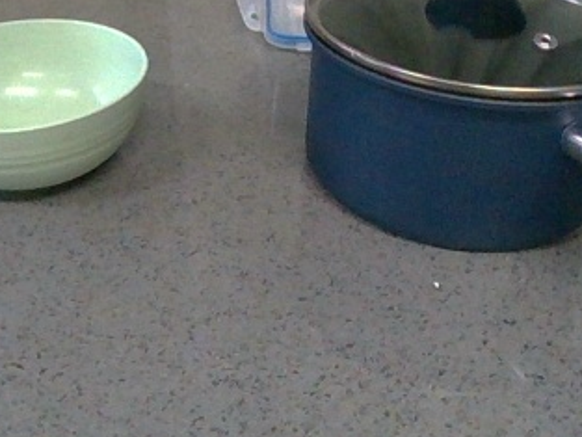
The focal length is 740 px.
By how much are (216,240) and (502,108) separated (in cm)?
14.2

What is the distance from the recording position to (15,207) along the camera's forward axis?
367mm

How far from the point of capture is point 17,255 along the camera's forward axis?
0.338 metres

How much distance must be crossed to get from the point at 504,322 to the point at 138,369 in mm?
152

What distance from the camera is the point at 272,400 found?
28.3 cm

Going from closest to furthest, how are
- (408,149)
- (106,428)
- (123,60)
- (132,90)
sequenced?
(106,428) → (408,149) → (132,90) → (123,60)

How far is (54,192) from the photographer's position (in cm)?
37.9

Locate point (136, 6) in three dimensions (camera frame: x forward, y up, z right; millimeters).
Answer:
(595, 177, -128)

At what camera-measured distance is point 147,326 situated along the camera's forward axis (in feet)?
1.012

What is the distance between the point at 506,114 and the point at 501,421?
11.8 centimetres

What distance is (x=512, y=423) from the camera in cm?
28.4

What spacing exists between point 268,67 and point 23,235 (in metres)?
0.229

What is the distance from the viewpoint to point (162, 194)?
38.4 centimetres

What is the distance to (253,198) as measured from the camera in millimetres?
386

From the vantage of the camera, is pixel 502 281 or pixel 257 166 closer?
pixel 502 281

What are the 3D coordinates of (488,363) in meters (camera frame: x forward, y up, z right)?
(0.306, -0.056, 0.076)

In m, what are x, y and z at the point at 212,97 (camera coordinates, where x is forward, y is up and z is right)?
(0.472, 0.078, -0.051)

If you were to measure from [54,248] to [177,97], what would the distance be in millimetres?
160

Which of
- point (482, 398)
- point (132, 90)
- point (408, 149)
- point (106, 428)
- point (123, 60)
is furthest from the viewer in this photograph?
point (123, 60)

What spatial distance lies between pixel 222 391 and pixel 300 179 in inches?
5.84

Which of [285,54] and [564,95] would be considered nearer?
[564,95]

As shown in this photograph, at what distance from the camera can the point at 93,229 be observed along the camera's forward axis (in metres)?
0.356

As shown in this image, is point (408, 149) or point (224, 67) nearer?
point (408, 149)
